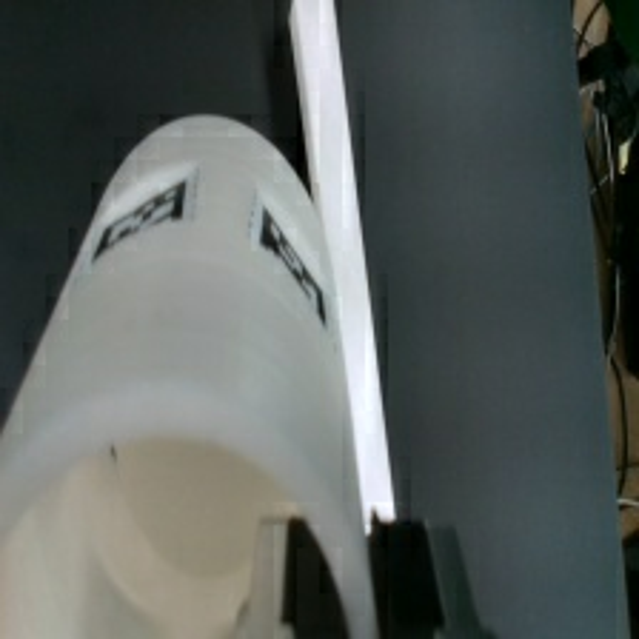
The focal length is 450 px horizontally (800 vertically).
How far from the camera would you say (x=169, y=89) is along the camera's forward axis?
10.23 inches

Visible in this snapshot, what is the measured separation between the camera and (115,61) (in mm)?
253

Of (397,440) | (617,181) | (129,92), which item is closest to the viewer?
(129,92)

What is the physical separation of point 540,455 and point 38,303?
31.8 cm

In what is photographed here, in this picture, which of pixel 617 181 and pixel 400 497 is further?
pixel 617 181

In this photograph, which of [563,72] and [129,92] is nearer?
[129,92]

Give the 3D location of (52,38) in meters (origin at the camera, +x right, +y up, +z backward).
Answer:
(-0.148, 0.085, -0.247)

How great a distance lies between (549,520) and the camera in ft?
1.023

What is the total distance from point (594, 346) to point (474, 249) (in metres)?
0.097

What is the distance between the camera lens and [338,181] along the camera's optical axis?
25.2 cm

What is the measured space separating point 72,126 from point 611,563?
0.386 meters

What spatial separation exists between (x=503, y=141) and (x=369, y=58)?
9.4 cm

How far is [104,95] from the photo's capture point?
0.253m

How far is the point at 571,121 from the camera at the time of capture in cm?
30.2

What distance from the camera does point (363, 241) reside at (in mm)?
283

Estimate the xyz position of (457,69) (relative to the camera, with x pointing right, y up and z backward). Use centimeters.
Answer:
(8.5, 8.7, -28.7)

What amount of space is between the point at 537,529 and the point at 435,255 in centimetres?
13.0

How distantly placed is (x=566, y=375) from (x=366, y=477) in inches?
5.98

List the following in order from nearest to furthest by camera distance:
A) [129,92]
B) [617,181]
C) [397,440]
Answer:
[129,92]
[397,440]
[617,181]

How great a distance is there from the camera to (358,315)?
0.257m

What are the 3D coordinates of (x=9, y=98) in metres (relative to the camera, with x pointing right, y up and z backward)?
(-0.170, 0.066, -0.244)

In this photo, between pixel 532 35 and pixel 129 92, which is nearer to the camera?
pixel 129 92

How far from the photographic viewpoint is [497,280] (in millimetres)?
298
